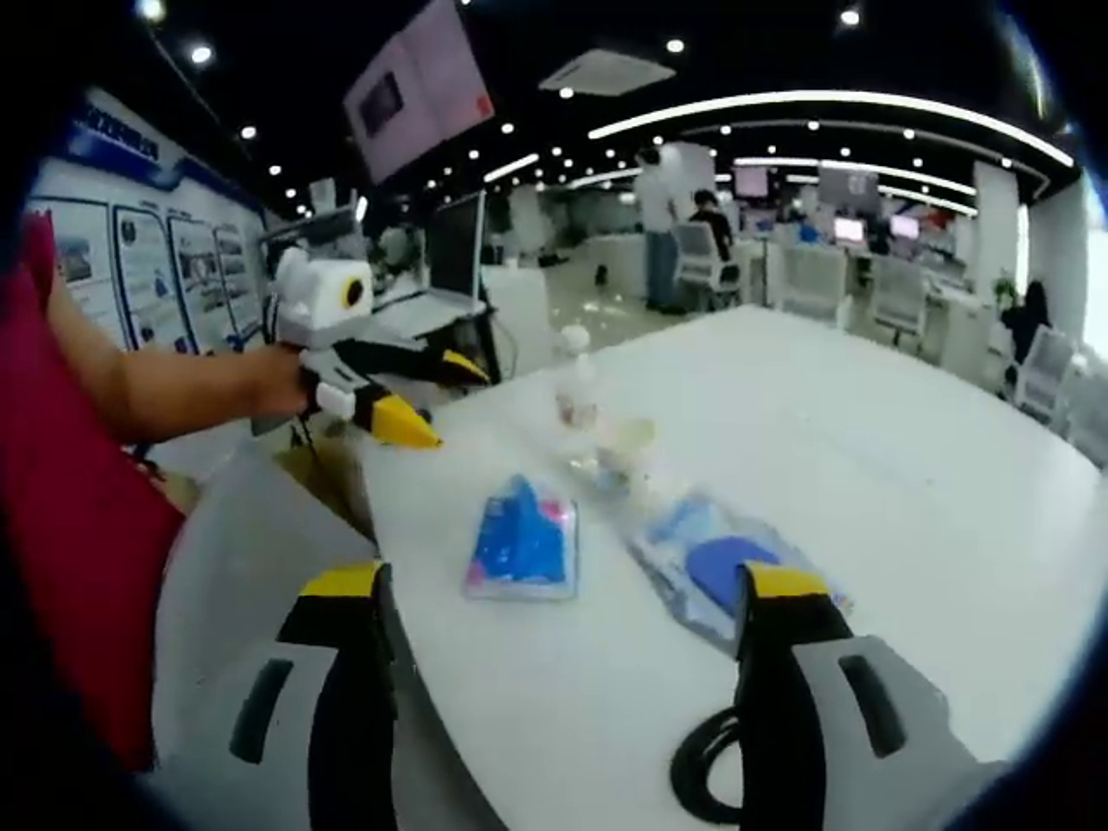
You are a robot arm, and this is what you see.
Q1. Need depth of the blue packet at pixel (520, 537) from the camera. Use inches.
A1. The blue packet at pixel (520, 537) sits about 13.1 in away.

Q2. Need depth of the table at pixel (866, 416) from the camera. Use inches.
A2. The table at pixel (866, 416) sits about 18.5 in away.

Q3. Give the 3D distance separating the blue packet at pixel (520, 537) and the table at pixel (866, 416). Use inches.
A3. Approximately 23.2 in.

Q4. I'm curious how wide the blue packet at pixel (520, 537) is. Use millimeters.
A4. The blue packet at pixel (520, 537): about 103 mm.

